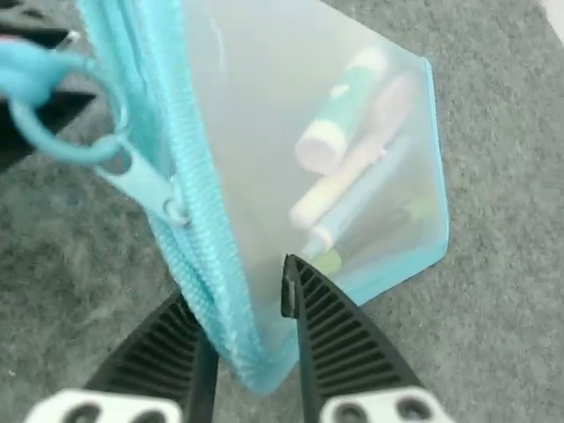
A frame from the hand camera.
| the glue stick seen at (352, 168) depth (from camera) | 22.3 cm |
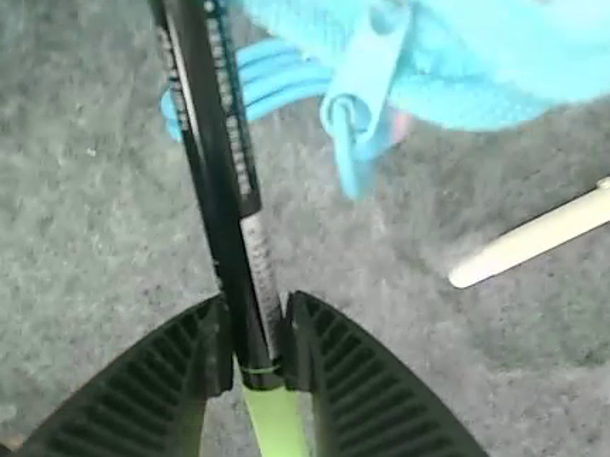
| the green-and-black pen seen at (213, 113) depth (from camera) | 10.5 cm |
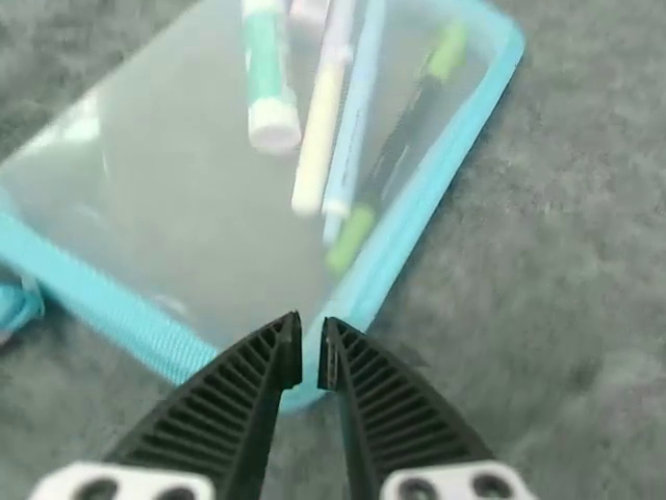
| the pouch seen at (157, 208) depth (from camera) | 17.7 cm |
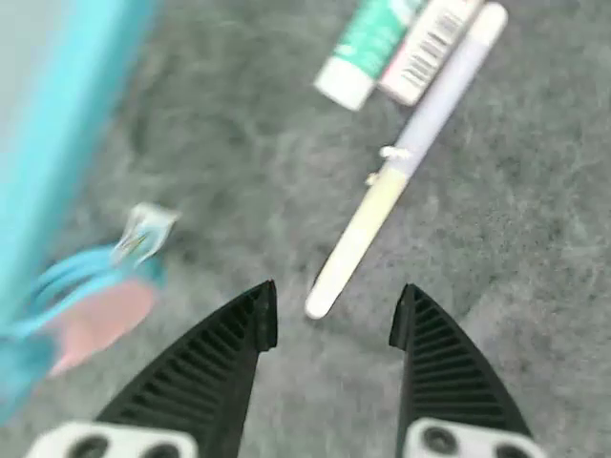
| the barcoded stick seen at (429, 52) depth (from camera) | 17.4 cm |
